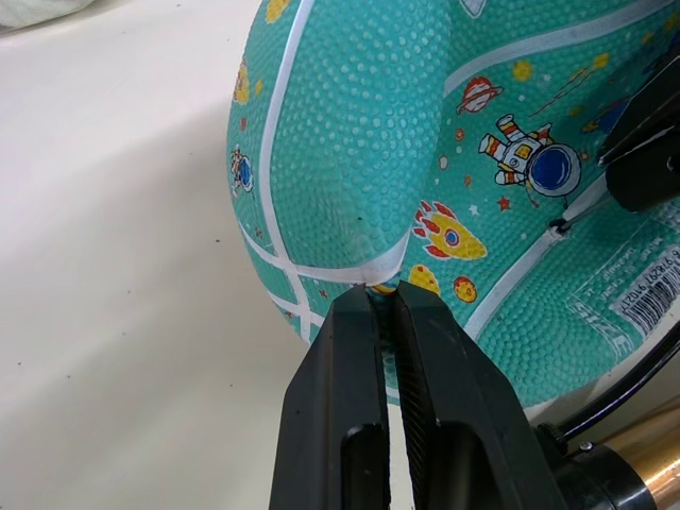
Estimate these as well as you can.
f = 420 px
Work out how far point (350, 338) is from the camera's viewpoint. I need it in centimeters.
About 7.4 cm.
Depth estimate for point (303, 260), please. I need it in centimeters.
About 10.4 cm.
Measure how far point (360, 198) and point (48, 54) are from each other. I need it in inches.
About 13.9 in.
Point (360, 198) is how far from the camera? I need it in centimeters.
About 8.4 cm.
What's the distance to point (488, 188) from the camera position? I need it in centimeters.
About 14.0 cm.
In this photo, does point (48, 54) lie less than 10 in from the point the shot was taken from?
No.
